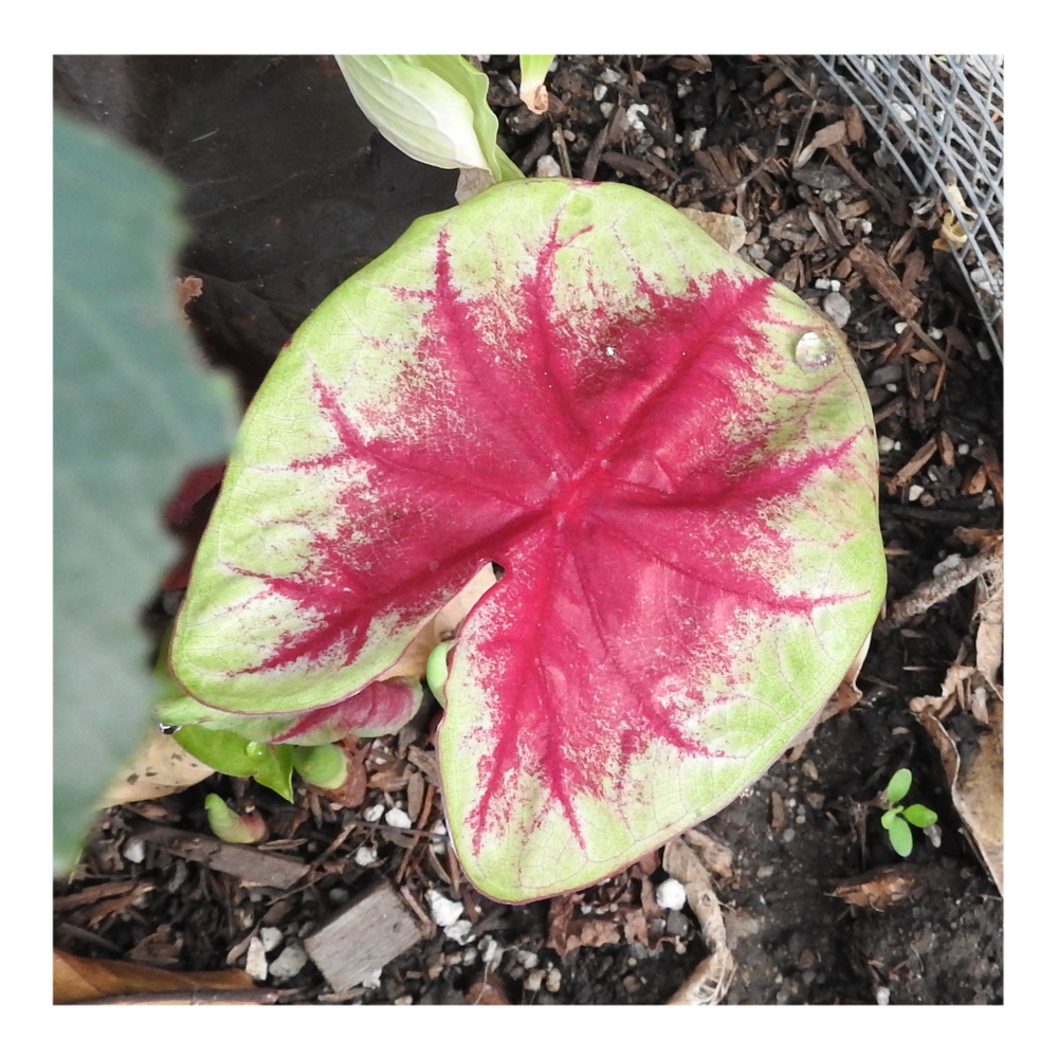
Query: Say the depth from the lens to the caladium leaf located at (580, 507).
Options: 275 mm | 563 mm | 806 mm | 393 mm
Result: 275 mm
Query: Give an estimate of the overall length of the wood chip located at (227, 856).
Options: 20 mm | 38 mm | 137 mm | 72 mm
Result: 38 mm
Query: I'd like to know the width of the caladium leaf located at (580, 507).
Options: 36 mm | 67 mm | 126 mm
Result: 126 mm
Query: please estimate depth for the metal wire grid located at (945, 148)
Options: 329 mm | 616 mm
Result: 329 mm
